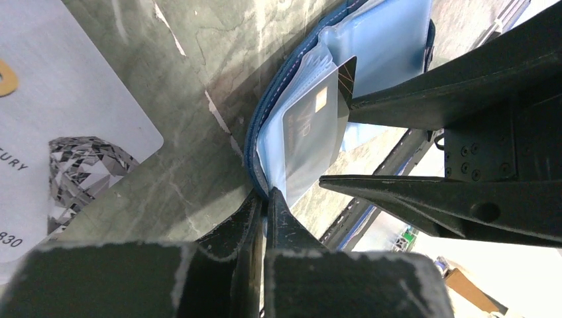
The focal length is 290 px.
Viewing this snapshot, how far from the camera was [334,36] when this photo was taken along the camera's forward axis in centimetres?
13.4

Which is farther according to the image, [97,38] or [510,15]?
[510,15]

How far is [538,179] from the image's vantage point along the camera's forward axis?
0.396ft

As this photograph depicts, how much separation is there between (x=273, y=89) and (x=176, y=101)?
1.51 inches

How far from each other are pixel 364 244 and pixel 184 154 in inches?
15.69

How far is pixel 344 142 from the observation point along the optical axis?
19.8 centimetres

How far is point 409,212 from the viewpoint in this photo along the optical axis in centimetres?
16.3

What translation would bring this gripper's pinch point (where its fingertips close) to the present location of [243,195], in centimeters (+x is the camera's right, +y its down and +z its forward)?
(-1.5, 0.2, 1.2)

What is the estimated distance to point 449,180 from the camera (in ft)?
0.418

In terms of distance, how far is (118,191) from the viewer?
10.4 centimetres

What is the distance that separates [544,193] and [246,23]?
125mm

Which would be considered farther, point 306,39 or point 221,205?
point 221,205

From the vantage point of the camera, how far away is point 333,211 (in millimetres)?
285

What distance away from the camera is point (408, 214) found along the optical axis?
164 mm

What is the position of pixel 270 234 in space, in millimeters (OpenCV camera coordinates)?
(-3, 22, 87)

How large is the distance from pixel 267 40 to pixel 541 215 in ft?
0.400

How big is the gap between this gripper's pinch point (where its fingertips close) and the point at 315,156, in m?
0.035

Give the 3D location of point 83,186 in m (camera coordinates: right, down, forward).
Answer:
(-0.058, 0.008, 0.083)

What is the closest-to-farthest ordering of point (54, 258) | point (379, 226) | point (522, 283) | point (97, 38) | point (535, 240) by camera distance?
point (54, 258)
point (97, 38)
point (535, 240)
point (379, 226)
point (522, 283)

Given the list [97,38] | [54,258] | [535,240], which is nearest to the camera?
[54,258]

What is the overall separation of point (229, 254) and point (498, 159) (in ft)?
0.471

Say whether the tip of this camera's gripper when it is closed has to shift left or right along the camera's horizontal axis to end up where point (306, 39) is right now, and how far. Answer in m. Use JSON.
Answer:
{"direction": "right", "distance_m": 0.018}

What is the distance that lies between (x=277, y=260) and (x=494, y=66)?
0.138 m

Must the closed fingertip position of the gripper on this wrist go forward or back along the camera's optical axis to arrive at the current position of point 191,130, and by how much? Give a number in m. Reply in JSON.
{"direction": "back", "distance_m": 0.034}

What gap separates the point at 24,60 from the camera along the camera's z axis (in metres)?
0.062

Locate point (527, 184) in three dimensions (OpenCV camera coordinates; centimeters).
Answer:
(9.1, 0.9, 10.4)

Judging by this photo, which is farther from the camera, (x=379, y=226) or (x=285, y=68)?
(x=379, y=226)
